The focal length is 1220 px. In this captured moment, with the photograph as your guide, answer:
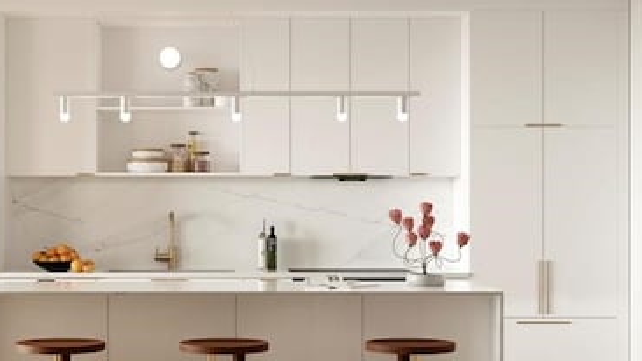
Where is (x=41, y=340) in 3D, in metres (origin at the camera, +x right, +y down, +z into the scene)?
(-1.26, 0.72, 5.42)

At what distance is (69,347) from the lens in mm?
5236

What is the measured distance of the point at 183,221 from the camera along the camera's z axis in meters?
8.11

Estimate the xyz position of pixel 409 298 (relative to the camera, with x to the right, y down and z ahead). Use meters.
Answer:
(0.43, 0.57, 5.92)

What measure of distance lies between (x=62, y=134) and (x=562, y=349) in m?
3.46

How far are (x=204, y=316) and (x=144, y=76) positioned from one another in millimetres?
2724

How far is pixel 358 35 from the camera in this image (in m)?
7.93

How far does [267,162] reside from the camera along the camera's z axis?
787 centimetres

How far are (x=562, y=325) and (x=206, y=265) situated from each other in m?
2.33

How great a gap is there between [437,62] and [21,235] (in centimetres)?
296

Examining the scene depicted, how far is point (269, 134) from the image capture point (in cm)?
788

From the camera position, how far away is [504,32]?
7.84 metres

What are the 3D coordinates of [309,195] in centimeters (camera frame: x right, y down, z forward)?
(-8, 10, 820)

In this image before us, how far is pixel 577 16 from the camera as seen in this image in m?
7.87

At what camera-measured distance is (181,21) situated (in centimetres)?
799

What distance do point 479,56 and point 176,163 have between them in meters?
2.06

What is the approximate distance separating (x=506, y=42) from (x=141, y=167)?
2.45m

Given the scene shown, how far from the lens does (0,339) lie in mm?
5794
